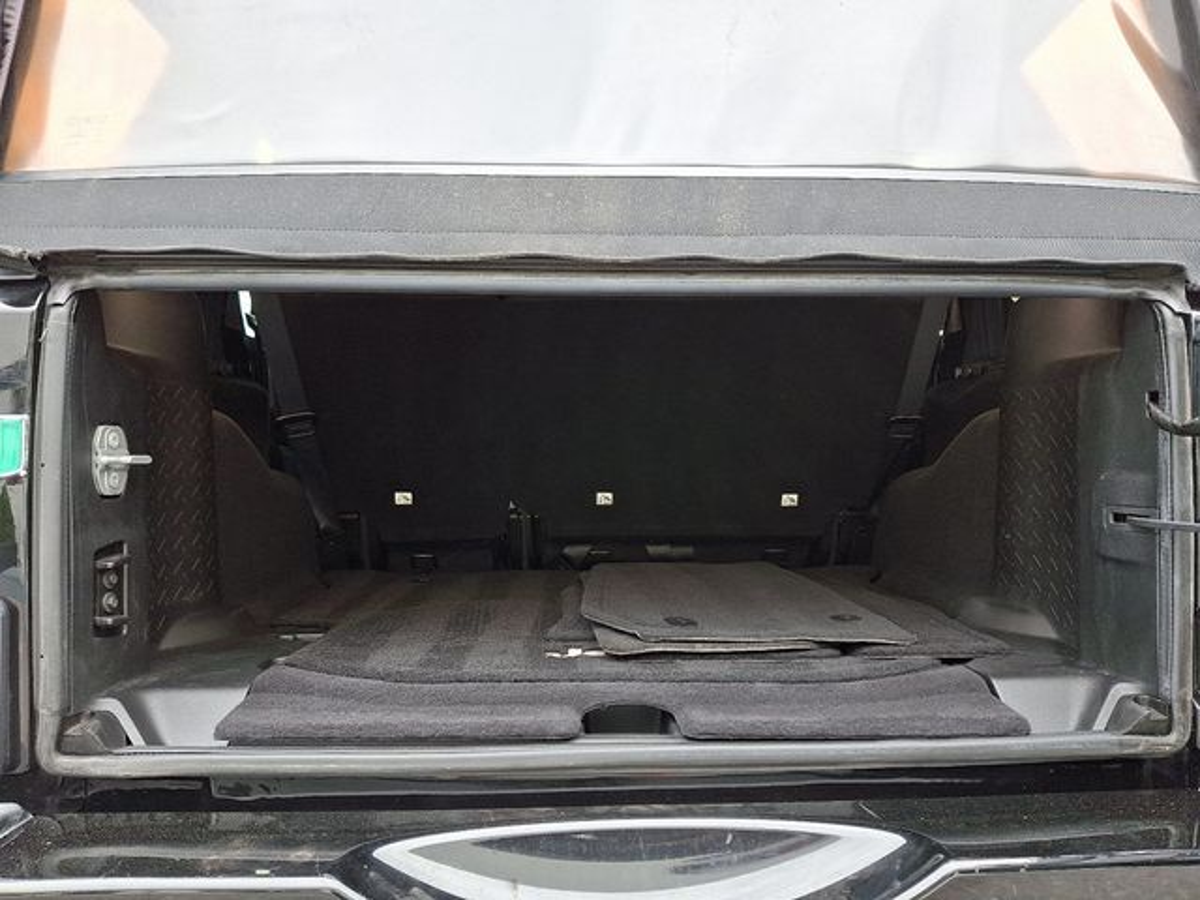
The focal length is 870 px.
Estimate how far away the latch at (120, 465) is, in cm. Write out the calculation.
Edge pixels: (116, 424), (116, 498)
Real span ~ 8.1 cm
Span in the image = 498 - 424 = 74 px
Depth = focal length * real span / span in the image = 870 * 8.1 / 74 = 95.2 cm
